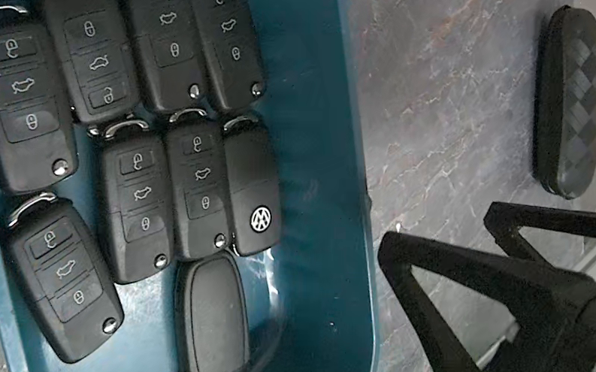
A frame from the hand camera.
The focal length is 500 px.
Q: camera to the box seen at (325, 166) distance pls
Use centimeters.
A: Approximately 25.7 cm
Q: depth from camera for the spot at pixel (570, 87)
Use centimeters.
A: Approximately 48.2 cm
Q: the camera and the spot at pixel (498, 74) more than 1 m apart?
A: No
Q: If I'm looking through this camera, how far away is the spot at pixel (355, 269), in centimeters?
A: Approximately 26.3 cm
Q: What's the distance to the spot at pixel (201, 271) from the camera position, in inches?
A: Approximately 9.9 in
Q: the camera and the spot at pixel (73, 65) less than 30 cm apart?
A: Yes
